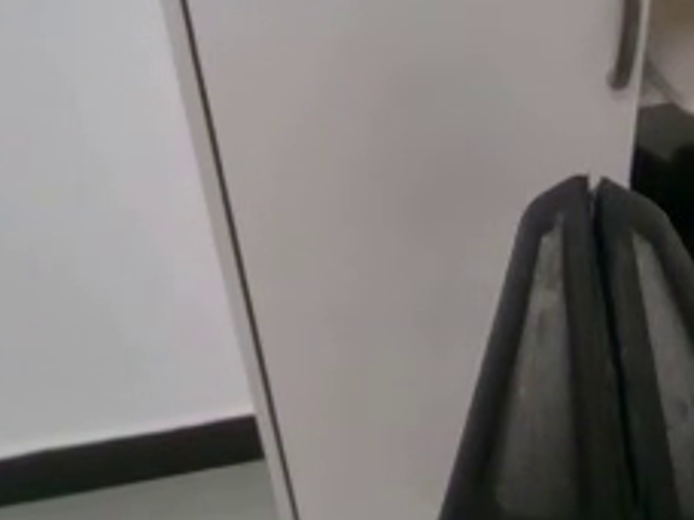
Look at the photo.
- How far does the point at x=576, y=162 lie from the point of view of this shot? Report lengths in inches.
- 21.3 in
- distance camera the point at x=187, y=381
Report lengths in inches.
- 38.3 in
- What's the range from the camera to the point at x=345, y=135? Report lengths in inches.
- 19.8 in
- How far does the camera sit from the point at x=208, y=363? Report lengths in inches.
- 37.9 in
- What is the distance between the camera and the point at x=4, y=263? Report lengths in inches.
- 33.7 in
- Compute the depth of the point at x=80, y=491 in camera coordinates. Report lengths in inches.
- 40.9 in
- How far is it from the point at x=187, y=381 over to the point at x=345, y=135? Report lengths in inches.
- 20.6 in
